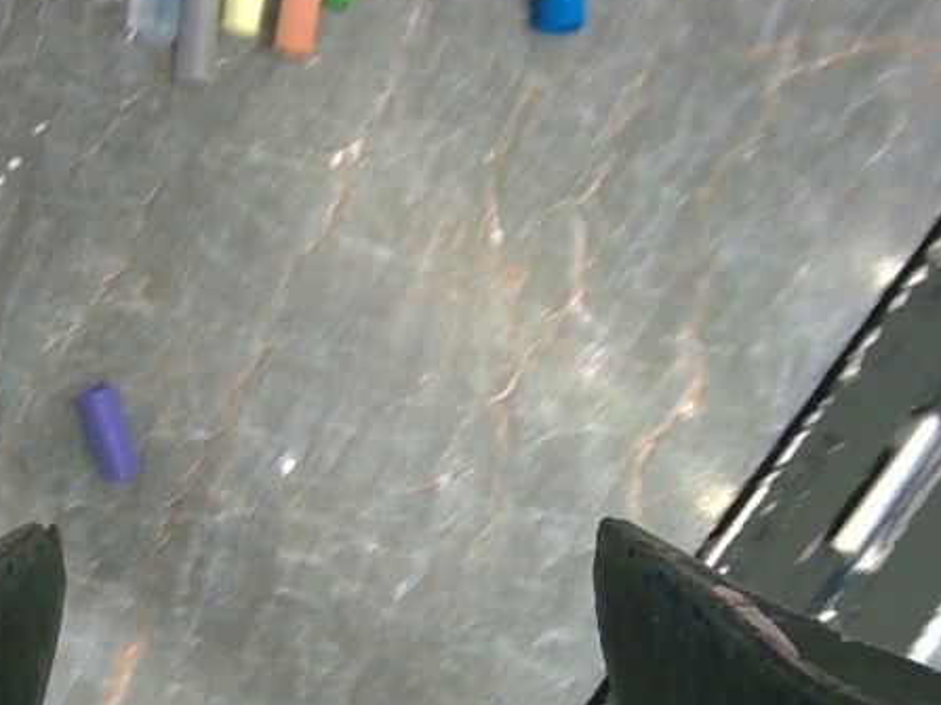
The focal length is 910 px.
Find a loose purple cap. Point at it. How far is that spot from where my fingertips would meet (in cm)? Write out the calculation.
Where the fingertips would meet: pixel (324, 540), depth ≈ 14.9 cm
Loose purple cap: pixel (108, 434), depth ≈ 29.4 cm
Ahead = object depth - fingertip depth = 29.4 - 14.9 = 14.5 cm
Right of the fingertips ≈ -7.2 cm
Down from the fingertips ≈ -1.6 cm
Distance = sqrt(ahead^2 + right^2 + down^2) = sqrt(14.5^2 + (-7.2)^2 + (-1.6)^2) = 16.3 cm
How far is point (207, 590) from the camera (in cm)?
31.9
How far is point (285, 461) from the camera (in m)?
0.319
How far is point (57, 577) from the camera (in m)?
0.147
